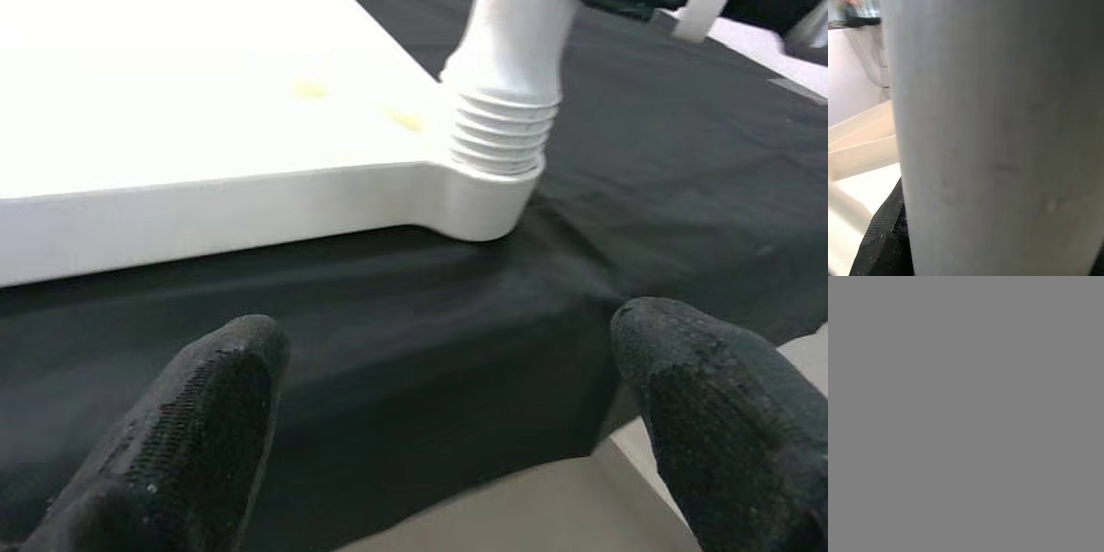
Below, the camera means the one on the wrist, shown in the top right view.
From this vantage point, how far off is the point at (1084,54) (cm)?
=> 4.0 centimetres.
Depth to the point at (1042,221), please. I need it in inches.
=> 2.1 inches.
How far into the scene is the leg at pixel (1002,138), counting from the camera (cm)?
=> 4.5 centimetres.
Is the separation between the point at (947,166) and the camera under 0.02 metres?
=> No.
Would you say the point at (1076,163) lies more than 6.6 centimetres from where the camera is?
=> No.
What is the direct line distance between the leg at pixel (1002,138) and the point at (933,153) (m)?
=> 0.016 metres.
